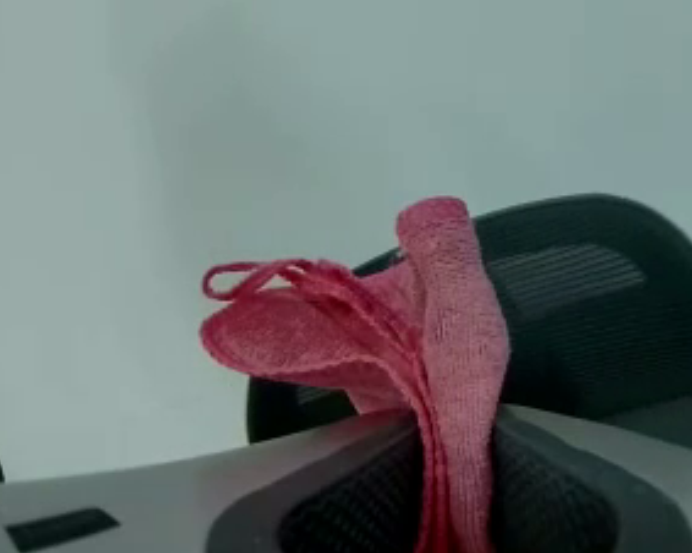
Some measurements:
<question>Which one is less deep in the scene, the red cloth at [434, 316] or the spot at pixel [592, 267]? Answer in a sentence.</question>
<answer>Comparing the red cloth at [434, 316] and the spot at pixel [592, 267], the smaller distance from the camera belongs to the red cloth at [434, 316].</answer>
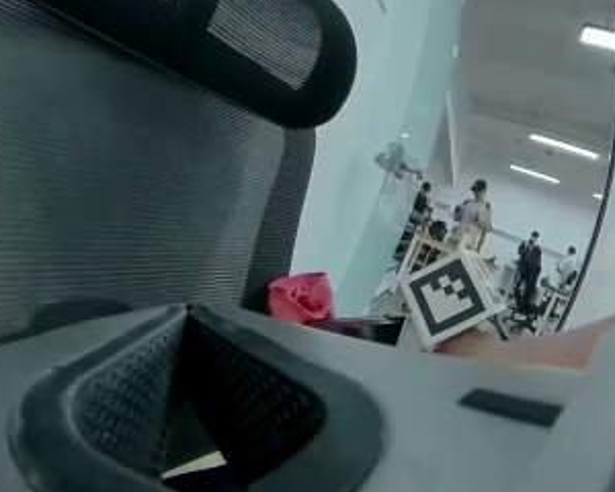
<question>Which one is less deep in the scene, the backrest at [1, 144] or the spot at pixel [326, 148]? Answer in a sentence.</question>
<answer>Comparing the backrest at [1, 144] and the spot at pixel [326, 148], the smaller distance from the camera belongs to the backrest at [1, 144].</answer>
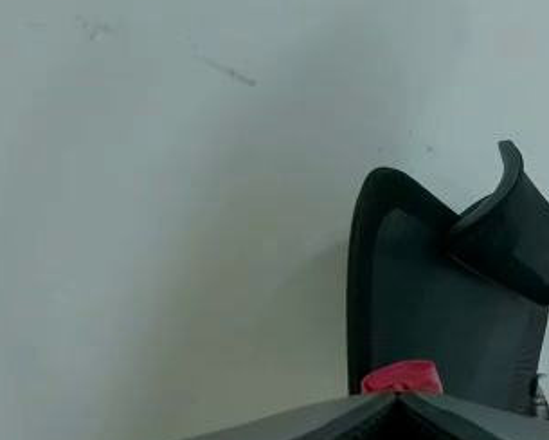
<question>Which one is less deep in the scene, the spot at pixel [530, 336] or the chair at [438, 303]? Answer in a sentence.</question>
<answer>Comparing the spot at pixel [530, 336] and the chair at [438, 303], the smaller distance from the camera belongs to the chair at [438, 303].</answer>
